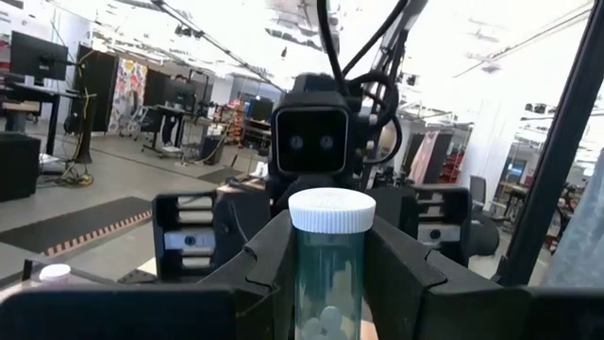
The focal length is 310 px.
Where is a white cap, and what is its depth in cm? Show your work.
Pixel: (330, 211)
Edge pixels: (290, 211), (374, 211)
Apparent size = 374 − 290 = 84 px
Physical size ≈ 2.5 cm
Depth = focal length × physical size / apparent size = 310 × 2.5 / 84 = 9.2 cm
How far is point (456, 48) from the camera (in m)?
4.702
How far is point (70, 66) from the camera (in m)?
3.276
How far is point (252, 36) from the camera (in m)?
5.331
